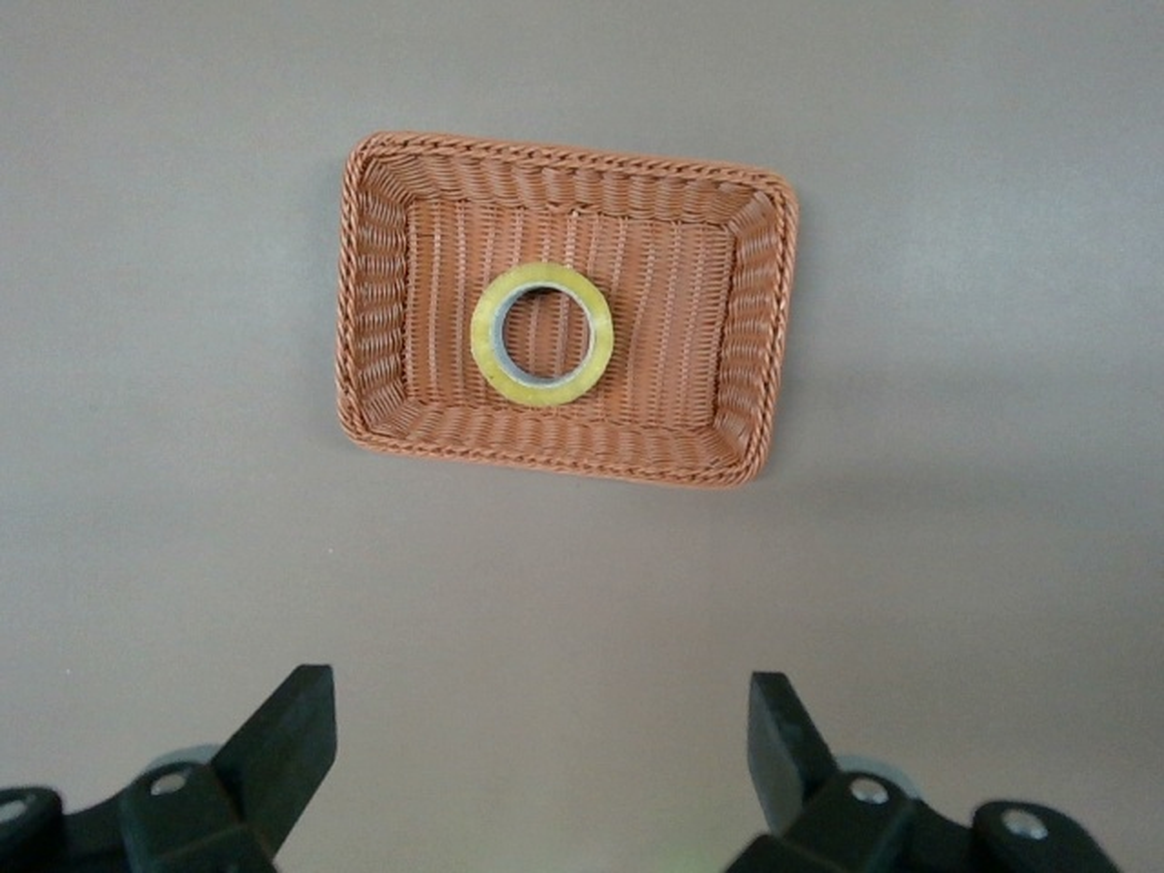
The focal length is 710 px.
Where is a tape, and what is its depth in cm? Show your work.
Position in the image: (488, 339)
Endpoints: (541, 262), (541, 406)
Size in pixels = 406 - 262 = 144 px
Actual size ≈ 11.3 cm
Depth = focal length · actual size / size in pixels = 710 · 11.3 / 144 = 55.7 cm
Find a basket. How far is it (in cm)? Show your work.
Position in the image: (564, 157)
Endpoints: (338, 286), (787, 332)
Size in pixels = √((787 - 338)² + (332 - 286)²) = 451 px
Actual size ≈ 35.2 cm
Depth = focal length · actual size / size in pixels = 710 · 35.2 / 451 = 55.4 cm
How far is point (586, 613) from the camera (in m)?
0.653
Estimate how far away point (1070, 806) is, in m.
0.664
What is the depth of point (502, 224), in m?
0.597
